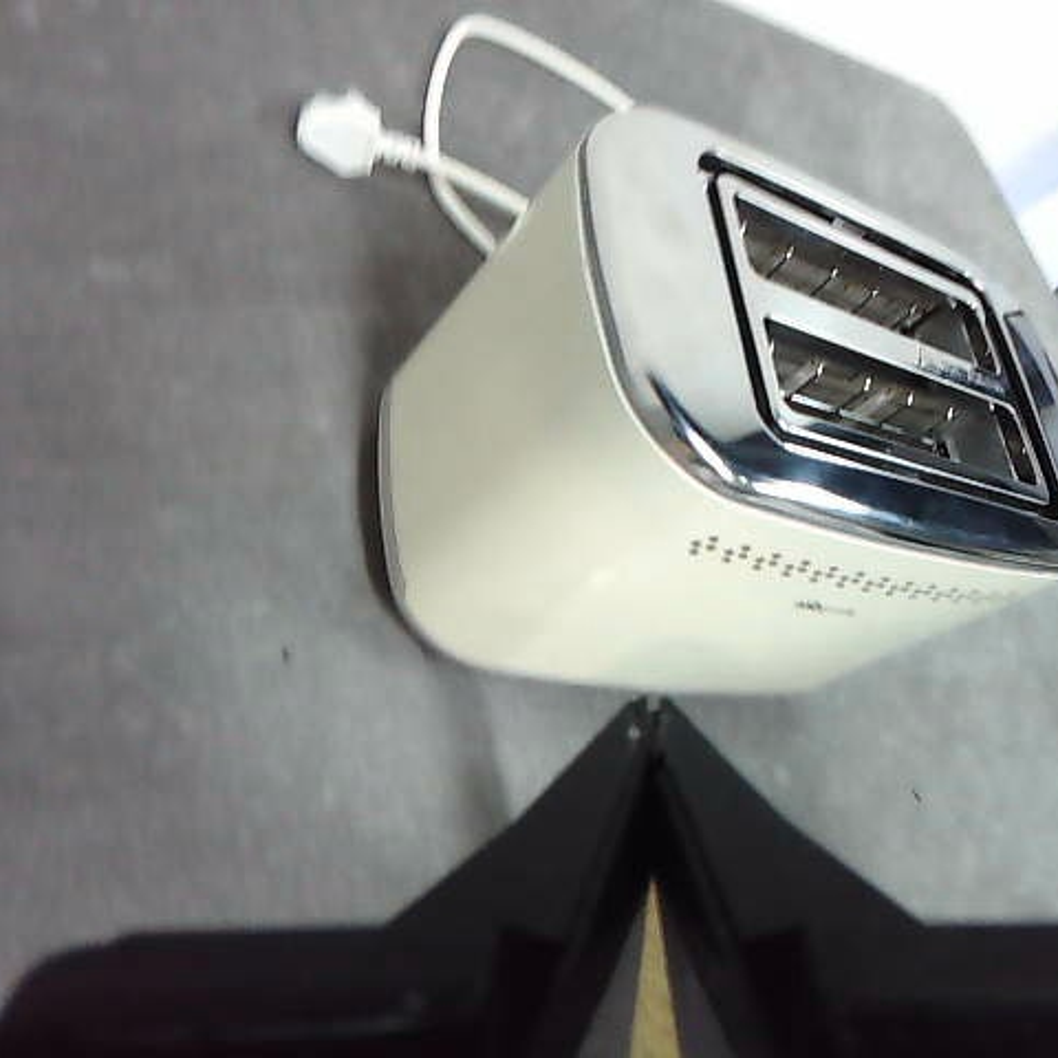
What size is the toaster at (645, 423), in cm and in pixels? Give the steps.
Actual span ≈ 24.8 cm
Edge pixels: (436, 323), (1013, 598)
Span in pixels = sqrt((1013 - 436)^2 + (598 - 323)^2) = 639 px
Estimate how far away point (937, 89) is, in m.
1.040
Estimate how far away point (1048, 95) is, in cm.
111.9
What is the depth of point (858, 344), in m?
0.348
